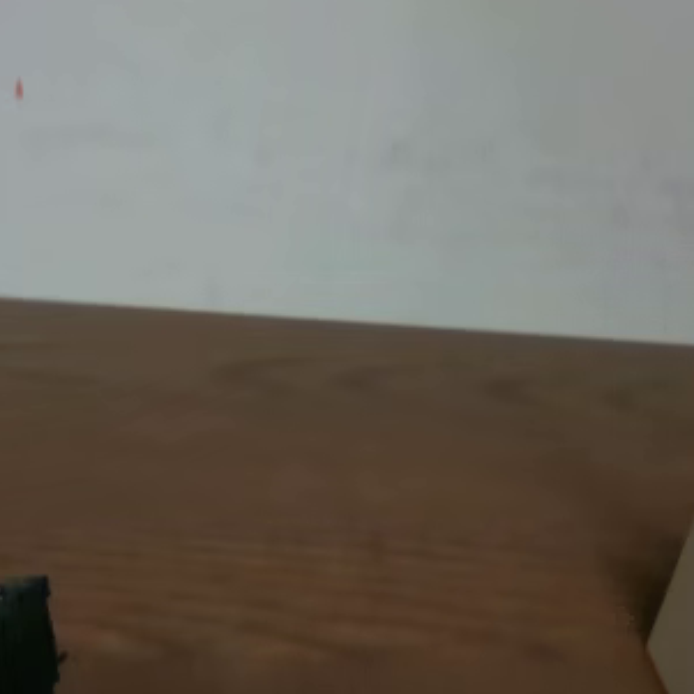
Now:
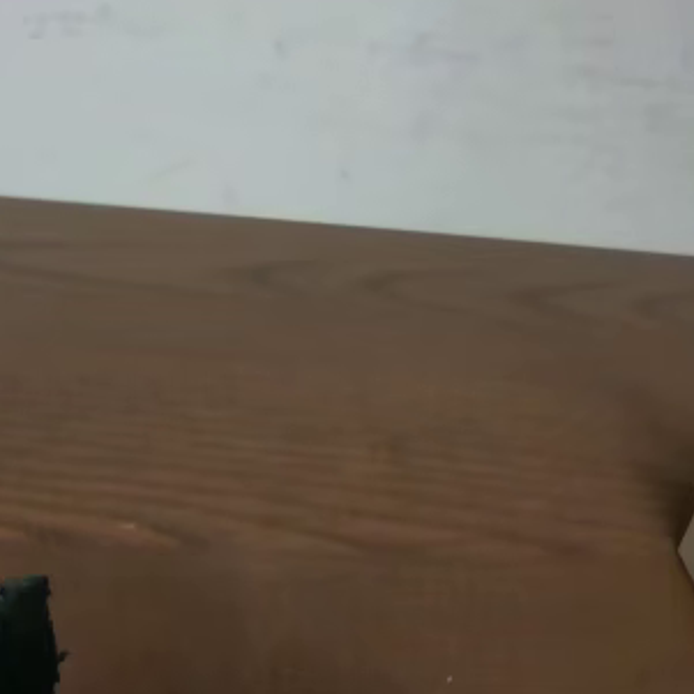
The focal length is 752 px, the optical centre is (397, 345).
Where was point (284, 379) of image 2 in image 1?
[265, 479]
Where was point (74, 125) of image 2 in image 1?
[65, 230]
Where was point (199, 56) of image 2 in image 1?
[185, 166]
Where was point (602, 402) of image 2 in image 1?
[573, 495]
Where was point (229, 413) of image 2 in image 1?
[211, 517]
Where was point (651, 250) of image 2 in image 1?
[619, 337]
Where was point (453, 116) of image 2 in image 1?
[426, 217]
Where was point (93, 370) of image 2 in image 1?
[79, 474]
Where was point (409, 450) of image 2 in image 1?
[385, 550]
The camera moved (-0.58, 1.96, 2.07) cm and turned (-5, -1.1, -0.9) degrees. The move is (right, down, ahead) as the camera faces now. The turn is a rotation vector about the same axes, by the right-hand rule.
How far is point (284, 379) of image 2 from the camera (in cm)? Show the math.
Match in image 1: (265, 479)
Lens distortion: small
Corrected for the turn = (265, 479) rotated by (5, 1.1, 0.9) degrees = (280, 410)
Disparity in y = 410 − 379 = 31 px
Pixels from centre = 410 − 345 = 65 px
Depth = (focal length × move down − pixels from centre × move ahead) / disparity = (752 × 1.96 − 65 × 2.07) / 31 = (1473.92 − 134.55) / 31 = 1339.37 / 31 = 43.2 cm
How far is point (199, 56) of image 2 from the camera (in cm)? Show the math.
Match in image 1: (185, 166)
Lens distortion: small
Corrected for the turn = (185, 166) rotated by (5, 1.1, 0.9) degrees = (199, 93)
Disparity in y = 93 − 56 = 37 px
Pixels from centre = 93 − 345 = -252 px
Depth = (focal length × move down − pixels from centre × move ahead) / disparity = (752 × 1.96 − (-252) × 2.07) / 37 = (1473.92 − (-521.64)) / 37 = 1995.56 / 37 = 53.9 cm
